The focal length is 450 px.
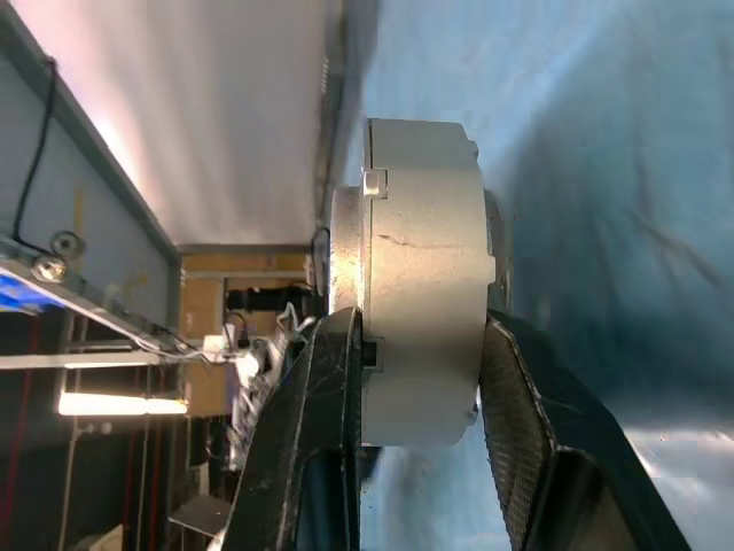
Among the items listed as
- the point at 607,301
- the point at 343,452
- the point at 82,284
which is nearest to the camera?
the point at 343,452

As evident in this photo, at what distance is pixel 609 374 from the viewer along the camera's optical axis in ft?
0.354

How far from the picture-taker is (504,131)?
0.161 m

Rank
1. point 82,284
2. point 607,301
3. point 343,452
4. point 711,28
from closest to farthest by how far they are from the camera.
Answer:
point 343,452 → point 711,28 → point 607,301 → point 82,284

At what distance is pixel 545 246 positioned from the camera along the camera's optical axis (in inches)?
5.32

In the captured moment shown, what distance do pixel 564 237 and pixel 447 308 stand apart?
0.058 m

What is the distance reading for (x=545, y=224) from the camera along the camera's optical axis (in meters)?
0.136

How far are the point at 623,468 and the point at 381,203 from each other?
6.1 cm

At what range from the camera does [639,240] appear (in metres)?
0.098

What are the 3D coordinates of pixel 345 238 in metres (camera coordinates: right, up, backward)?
(-0.004, 0.010, -0.110)

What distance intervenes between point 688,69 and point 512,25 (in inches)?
3.25

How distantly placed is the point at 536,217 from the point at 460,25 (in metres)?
0.113

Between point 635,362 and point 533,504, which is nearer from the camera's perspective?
point 533,504

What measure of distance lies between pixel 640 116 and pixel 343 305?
7.8 centimetres

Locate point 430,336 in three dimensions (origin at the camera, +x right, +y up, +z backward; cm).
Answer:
(1.4, -1.2, -8.9)

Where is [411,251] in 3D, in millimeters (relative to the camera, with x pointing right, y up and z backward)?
(10, 5, -89)

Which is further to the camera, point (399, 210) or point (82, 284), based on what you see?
point (82, 284)

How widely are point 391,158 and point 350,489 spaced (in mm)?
69

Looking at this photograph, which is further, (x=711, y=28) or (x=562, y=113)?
(x=562, y=113)

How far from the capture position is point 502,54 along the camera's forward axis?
16.1 cm

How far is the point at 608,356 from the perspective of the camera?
108 mm

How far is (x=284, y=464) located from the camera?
0.061 meters

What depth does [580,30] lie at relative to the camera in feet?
0.390
